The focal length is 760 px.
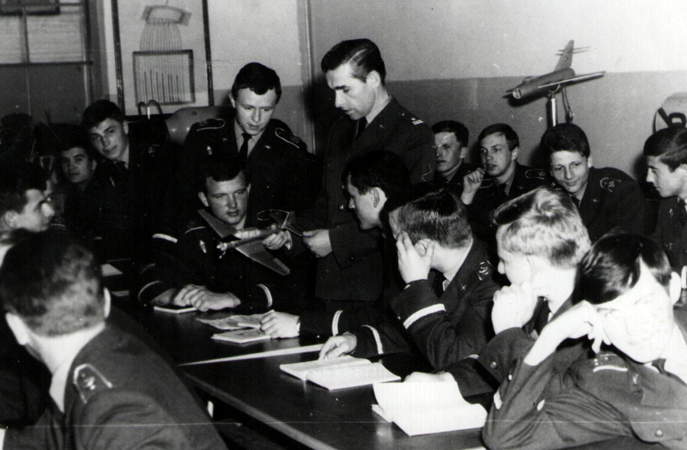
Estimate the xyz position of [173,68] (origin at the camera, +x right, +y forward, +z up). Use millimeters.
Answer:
(-900, 3995, 829)

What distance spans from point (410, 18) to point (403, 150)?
1.97m

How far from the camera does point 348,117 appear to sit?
3.04 meters

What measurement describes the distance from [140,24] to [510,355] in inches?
102

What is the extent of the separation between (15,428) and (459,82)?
3.61 m

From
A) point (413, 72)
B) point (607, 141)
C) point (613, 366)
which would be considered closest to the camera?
point (613, 366)

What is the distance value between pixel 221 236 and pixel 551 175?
1679mm

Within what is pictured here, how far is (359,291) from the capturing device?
303 cm

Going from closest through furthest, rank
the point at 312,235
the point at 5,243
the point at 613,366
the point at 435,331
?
the point at 5,243 → the point at 613,366 → the point at 435,331 → the point at 312,235

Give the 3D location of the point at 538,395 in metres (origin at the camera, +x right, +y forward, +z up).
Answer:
(0.41, 1.59, -0.36)

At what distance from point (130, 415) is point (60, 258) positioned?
0.30 metres

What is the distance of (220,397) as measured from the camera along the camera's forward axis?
6.74 ft

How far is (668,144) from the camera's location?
8.96 feet

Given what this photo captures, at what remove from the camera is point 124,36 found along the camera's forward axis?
3669mm

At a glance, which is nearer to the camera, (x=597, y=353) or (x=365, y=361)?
(x=597, y=353)

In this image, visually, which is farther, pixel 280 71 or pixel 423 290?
pixel 280 71

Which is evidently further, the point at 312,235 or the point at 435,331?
the point at 312,235

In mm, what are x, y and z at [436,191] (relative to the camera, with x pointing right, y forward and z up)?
(294, 2407, 107)

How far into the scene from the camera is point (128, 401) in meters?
1.21

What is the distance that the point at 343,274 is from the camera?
3.03 metres

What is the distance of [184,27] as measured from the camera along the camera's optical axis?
13.6 feet

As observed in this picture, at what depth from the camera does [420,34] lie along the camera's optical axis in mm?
4602

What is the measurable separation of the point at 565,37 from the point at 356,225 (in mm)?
1658
